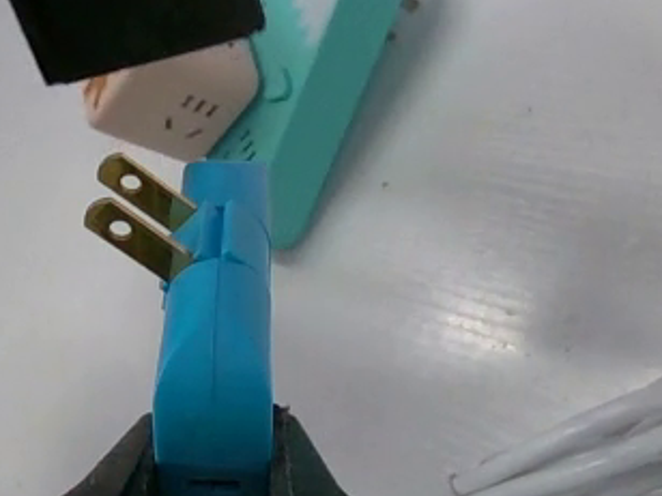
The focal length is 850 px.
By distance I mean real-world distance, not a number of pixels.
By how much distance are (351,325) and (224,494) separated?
0.249 meters

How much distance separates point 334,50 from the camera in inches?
14.09

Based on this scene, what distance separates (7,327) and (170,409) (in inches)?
17.14

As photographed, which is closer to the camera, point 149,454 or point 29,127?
point 149,454

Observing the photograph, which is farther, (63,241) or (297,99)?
(63,241)

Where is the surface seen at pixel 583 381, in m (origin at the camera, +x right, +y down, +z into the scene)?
(0.083, 0.044, 0.285)

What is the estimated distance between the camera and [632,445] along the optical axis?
22.8cm

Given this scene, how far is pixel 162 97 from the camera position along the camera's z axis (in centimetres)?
35.7

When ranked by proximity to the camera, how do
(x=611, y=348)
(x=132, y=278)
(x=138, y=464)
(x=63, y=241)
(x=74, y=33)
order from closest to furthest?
(x=138, y=464) → (x=74, y=33) → (x=611, y=348) → (x=132, y=278) → (x=63, y=241)

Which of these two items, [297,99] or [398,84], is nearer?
[297,99]

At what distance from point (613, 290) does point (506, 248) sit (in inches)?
1.74

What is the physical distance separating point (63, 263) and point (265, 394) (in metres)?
0.408

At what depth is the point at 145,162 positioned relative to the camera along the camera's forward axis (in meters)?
0.474

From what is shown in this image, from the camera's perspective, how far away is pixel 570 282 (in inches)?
11.83

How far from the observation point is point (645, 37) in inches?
12.53

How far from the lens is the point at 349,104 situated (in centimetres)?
37.0

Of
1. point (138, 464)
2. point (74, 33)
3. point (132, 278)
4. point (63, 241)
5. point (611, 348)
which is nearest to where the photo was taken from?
point (138, 464)

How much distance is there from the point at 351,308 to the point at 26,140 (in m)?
0.321

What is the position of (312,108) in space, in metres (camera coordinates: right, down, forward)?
(-0.008, -0.058, 0.361)

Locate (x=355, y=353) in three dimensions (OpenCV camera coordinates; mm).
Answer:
(10, 43, 343)

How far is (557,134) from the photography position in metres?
0.325

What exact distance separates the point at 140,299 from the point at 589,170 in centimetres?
23.4

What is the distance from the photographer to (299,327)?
1.200ft
